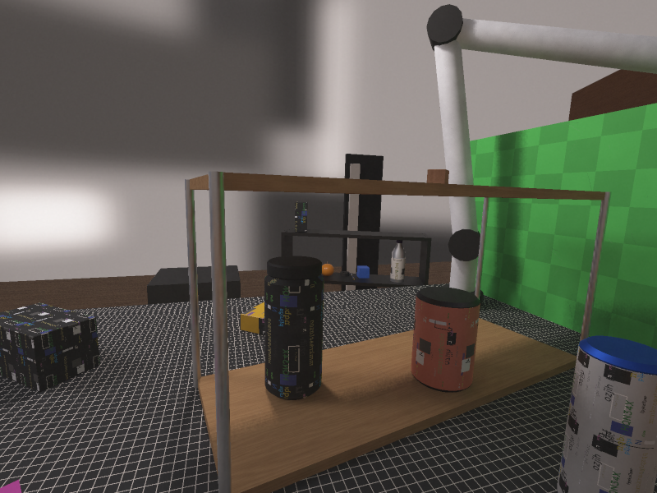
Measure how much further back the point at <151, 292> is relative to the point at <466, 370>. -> 1047 mm
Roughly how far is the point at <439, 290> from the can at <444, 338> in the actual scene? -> 65 mm
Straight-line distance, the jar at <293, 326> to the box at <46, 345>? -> 300 mm
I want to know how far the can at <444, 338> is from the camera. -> 374 mm
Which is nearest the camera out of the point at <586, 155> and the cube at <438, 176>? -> the cube at <438, 176>
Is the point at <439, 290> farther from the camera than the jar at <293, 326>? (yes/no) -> yes
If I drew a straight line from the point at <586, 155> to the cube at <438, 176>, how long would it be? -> 362 mm
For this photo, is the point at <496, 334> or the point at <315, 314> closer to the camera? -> the point at <315, 314>
